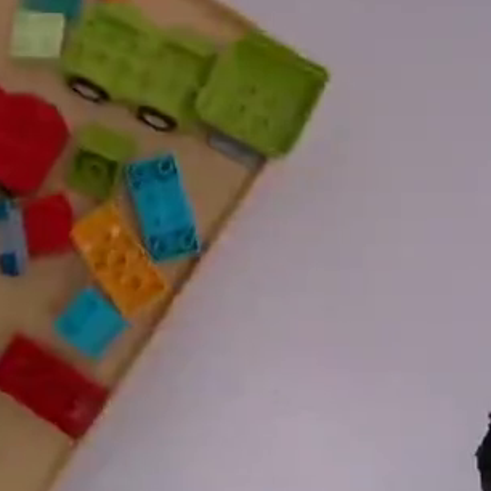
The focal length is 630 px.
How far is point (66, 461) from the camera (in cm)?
37.5
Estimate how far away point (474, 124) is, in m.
0.426
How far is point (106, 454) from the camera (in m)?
0.382
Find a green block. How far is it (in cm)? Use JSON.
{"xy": [103, 150], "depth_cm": 38.3}
